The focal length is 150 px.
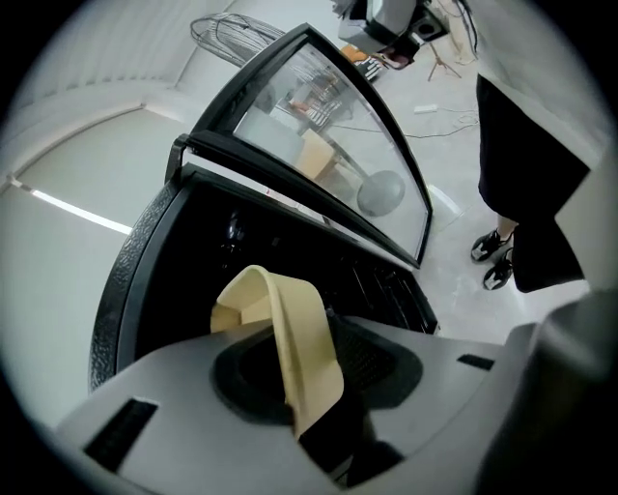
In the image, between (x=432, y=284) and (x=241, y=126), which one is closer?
(x=241, y=126)

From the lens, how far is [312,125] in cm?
24.1

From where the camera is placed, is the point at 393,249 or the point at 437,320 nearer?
the point at 393,249

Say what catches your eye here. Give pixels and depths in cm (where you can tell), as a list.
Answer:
- container (291, 328)
- open fridge (223, 243): 20.2 cm

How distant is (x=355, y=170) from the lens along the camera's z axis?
33.6 centimetres

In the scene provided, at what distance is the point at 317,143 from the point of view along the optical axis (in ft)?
0.846

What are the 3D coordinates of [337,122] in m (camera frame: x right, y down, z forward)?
(0.060, -0.282, 0.271)

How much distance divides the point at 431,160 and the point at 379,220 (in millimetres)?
870

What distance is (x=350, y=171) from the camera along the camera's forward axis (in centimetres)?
32.7

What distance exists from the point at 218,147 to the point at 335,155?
0.240m

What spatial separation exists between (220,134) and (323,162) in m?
0.199

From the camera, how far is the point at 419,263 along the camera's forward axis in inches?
28.44

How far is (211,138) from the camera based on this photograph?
0.130 m

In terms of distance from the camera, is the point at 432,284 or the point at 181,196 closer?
the point at 181,196

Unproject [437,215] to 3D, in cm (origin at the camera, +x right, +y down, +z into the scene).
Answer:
(77.3, -18.7, 71.4)

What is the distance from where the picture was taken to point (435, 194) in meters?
0.737

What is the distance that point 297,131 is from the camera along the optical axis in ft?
0.746

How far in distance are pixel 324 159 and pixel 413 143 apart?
1.155 metres
